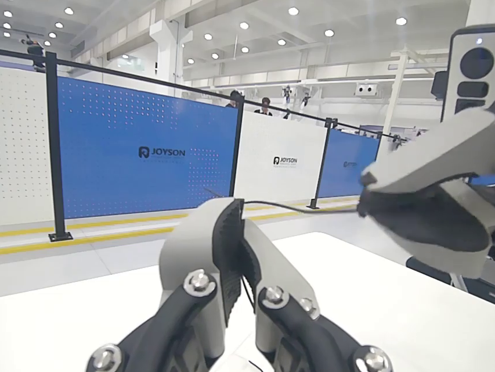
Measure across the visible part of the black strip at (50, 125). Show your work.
True span ≈ 108.7 cm
Edges: (45, 56), (61, 241)
Span in the image = sqrt((61 - 45)^2 + (241 - 56)^2) = 186 px
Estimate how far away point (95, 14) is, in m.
5.634
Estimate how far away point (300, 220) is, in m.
3.110
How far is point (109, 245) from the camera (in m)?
1.914
